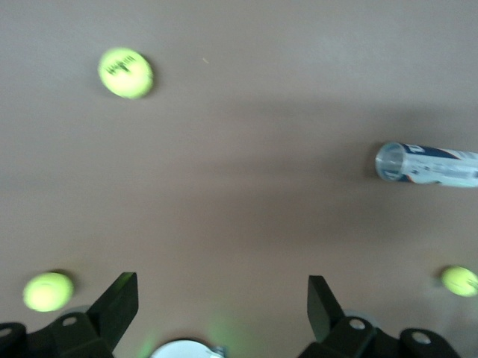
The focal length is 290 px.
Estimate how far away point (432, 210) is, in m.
0.664
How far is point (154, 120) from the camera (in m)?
0.489
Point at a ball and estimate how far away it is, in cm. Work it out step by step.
Location: (125, 72)
Edge pixels: (109, 89), (142, 57)
Apparent size = sqrt((142 - 109)^2 + (89 - 57)^2) = 46 px
Physical size ≈ 6.7 cm
Distance = focal length * physical size / apparent size = 290 * 6.7 / 46 = 42.2 cm
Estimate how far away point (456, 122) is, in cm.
59.7
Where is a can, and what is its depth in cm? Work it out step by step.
Location: (411, 163)
Edge pixels: (425, 183), (428, 147)
Apparent size = sqrt((428 - 425)^2 + (183 - 147)^2) = 36 px
Physical size ≈ 6.9 cm
Distance = focal length * physical size / apparent size = 290 * 6.9 / 36 = 55.6 cm
